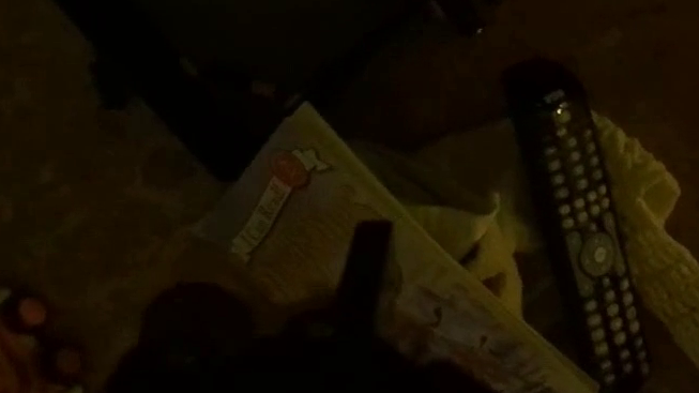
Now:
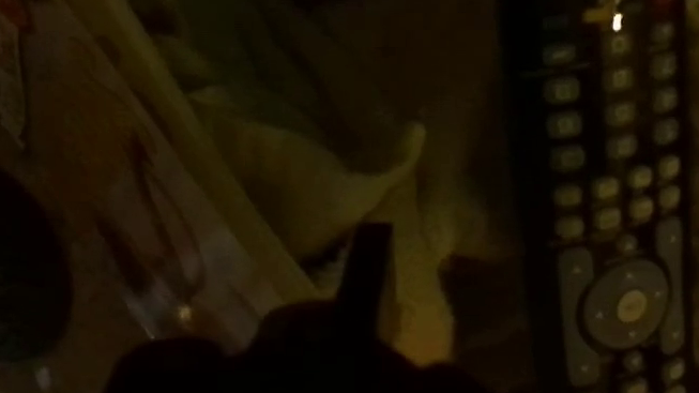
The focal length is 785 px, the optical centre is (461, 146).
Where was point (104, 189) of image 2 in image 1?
[327, 262]
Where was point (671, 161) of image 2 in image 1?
[602, 186]
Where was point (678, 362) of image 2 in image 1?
[625, 280]
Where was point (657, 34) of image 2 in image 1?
[585, 135]
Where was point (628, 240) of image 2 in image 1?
[592, 225]
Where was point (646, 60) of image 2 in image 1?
[583, 146]
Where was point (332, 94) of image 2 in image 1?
[438, 190]
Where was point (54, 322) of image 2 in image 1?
hidden
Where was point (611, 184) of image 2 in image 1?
[581, 201]
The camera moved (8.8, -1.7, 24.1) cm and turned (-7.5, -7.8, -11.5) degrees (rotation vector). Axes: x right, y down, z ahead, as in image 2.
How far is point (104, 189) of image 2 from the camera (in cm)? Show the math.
Same point in image 1: (327, 262)
Lens distortion: small
Without the rotation = (327, 262) rotated by (7.5, 7.8, 11.5) degrees = (426, 140)
Parallax in x = 426 - 104 = 322 px
Pixels from centre = 426 - 461 = -35 px
Depth = (focal length * move right - pixels from centre * move ahead) / parallax = (785 * 8.8 - (-35) * 24.1) / 322 = (6908 - (-843.5)) / 322 = 7751.5 / 322 = 24.1 cm
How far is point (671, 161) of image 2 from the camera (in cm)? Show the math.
Same point in image 1: (602, 186)
Lens distortion: small
Without the rotation = (602, 186) rotated by (7.5, 7.8, 11.5) degrees = (714, 122)
Parallax in x = 714 - 671 = 43 px
Pixels from centre = 714 - 461 = 253 px
Depth = (focal length * move right - pixels from centre * move ahead) / parallax = (785 * 8.8 - 253 * 24.1) / 43 = (6908 - 6097.3) / 43 = 810.7 / 43 = 18.9 cm
